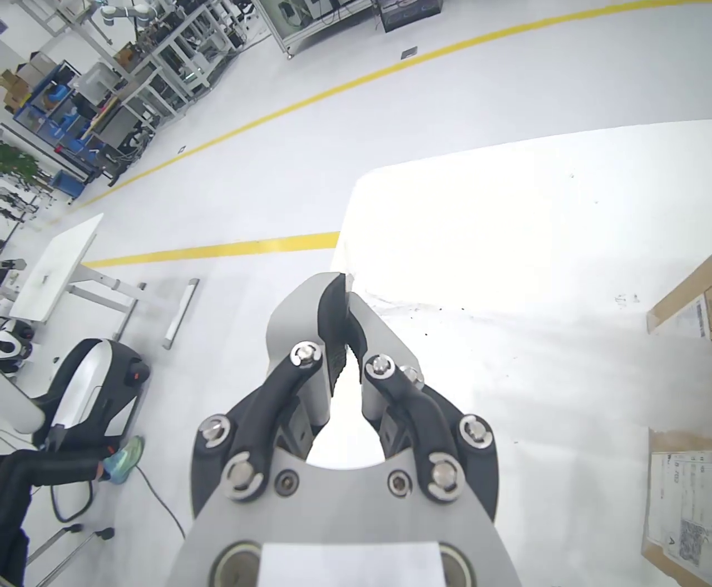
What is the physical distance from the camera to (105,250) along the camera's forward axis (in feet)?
9.288

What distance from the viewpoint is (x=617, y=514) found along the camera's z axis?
0.706ft

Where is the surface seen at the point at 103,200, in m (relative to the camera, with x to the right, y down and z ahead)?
(-3.623, -1.423, 3.763)

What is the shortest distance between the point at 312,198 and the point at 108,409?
1628 mm

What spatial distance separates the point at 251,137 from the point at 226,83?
6.249 ft

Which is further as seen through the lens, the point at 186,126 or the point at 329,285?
the point at 186,126

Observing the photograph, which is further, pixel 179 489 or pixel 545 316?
pixel 179 489

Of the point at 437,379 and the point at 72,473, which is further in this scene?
the point at 72,473

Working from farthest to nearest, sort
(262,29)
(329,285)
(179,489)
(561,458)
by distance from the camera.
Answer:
(262,29) → (179,489) → (561,458) → (329,285)

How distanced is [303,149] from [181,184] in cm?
153.3

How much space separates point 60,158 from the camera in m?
3.818

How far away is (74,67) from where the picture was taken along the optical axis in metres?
3.565

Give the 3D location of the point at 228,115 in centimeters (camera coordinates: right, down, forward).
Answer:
(-127.4, -195.0, 279.9)

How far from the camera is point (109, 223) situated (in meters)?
3.167

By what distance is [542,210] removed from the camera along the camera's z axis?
363 millimetres

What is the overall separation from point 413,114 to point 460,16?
104.2 cm

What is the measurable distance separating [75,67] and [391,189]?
20.449ft

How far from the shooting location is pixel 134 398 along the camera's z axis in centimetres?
149.0

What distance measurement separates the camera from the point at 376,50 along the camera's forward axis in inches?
78.74

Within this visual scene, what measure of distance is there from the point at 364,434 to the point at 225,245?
1.740 m

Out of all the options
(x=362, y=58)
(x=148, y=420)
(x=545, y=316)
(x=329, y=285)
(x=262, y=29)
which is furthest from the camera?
(x=262, y=29)

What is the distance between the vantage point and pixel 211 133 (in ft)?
9.195

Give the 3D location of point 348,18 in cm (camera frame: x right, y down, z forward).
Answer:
(2.7, -282.6, 253.2)
